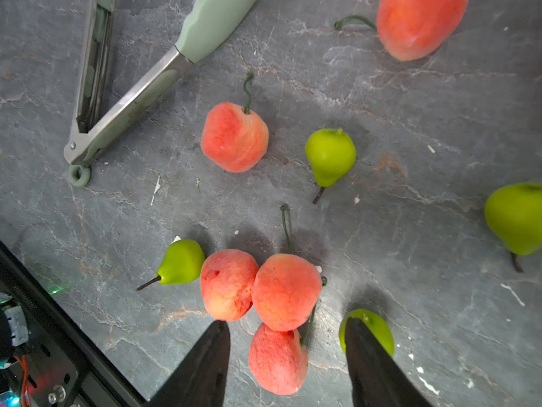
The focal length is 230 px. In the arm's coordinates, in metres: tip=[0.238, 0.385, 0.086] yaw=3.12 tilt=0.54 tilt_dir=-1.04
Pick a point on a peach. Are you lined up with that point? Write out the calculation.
Peach: at (287, 282)
Where the gripper would land: (304, 292)
Error right in the picture ~ -0.010 m
Error up in the picture ~ 0.006 m
Picture right, in the arm's axes = (cos(yaw), sin(yaw)) = (cos(3.12), sin(3.12)) = (-1.000, 0.022)
Picture up, in the arm's axes = (-sin(yaw), cos(yaw)) = (-0.022, -1.000)
Move = error right * picture right + error up * picture up = -0.010 * (-1.000, 0.022) + 0.006 * (-0.022, -1.000) = (0.010, -0.006) m
Target = tip + move = (0.238, 0.385) + (0.010, -0.006) = (0.248, 0.379) m
Distance to move = sqrt(0.010**2 + (-0.006)**2) = 0.012 m
Lined up (within 0.02 m)? 0.012 < 0.02, so yes
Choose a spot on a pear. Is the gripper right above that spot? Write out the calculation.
Pear: at (532, 212)
Where the gripper would land: (304, 292)
Error right in the picture ~ 0.108 m
Error up in the picture ~ 0.044 m
Picture right, in the arm's axes = (cos(yaw), sin(yaw)) = (cos(3.12), sin(3.12)) = (-1.000, 0.022)
Picture up, in the arm's axes = (-sin(yaw), cos(yaw)) = (-0.022, -1.000)
Move = error right * picture right + error up * picture up = 0.108 * (-1.000, 0.022) + 0.044 * (-0.022, -1.000) = (-0.109, -0.042) m
Target = tip + move = (0.238, 0.385) + (-0.109, -0.042) = (0.129, 0.343) m
Distance to move = sqrt((-0.109)**2 + (-0.042)**2) = 0.117 m
Lined up (within 0.02 m)? 0.117 >= 0.02, so no
